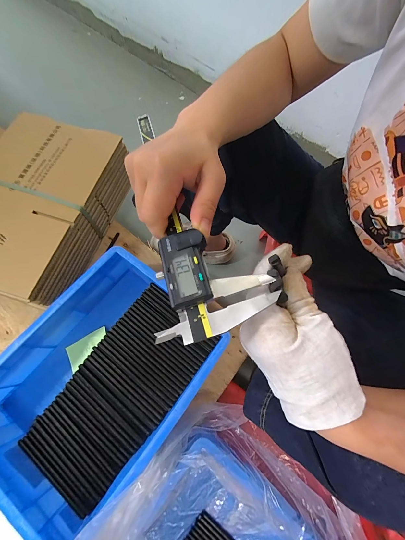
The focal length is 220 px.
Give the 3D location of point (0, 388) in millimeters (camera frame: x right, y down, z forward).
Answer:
(-386, 227, 426)

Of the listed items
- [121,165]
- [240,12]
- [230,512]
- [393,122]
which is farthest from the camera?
[240,12]

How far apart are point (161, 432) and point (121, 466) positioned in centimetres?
12.2

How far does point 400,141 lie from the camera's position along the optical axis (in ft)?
0.642

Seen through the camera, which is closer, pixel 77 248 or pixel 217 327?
pixel 217 327

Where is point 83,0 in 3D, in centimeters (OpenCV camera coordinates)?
(-51.6, -117.1, 96.5)

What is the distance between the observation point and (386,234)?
0.717 ft

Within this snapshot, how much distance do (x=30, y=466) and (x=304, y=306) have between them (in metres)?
0.546

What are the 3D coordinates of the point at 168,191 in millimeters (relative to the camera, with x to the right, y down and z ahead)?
(-25, -57, 163)

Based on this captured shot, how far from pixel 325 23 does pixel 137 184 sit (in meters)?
0.230

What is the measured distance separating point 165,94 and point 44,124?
0.696m

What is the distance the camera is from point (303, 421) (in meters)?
0.154

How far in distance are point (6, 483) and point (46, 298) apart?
0.964 ft

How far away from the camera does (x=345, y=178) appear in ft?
0.877

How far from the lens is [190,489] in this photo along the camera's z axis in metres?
0.445

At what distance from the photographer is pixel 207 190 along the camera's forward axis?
172mm

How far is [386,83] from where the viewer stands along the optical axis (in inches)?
7.68

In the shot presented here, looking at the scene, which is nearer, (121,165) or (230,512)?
(230,512)

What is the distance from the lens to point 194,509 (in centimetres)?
43.8

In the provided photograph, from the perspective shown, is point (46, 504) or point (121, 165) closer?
point (46, 504)

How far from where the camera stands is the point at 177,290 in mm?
146

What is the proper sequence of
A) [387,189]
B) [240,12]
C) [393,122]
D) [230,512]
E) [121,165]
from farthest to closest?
1. [240,12]
2. [121,165]
3. [230,512]
4. [387,189]
5. [393,122]

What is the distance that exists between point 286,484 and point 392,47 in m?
0.601
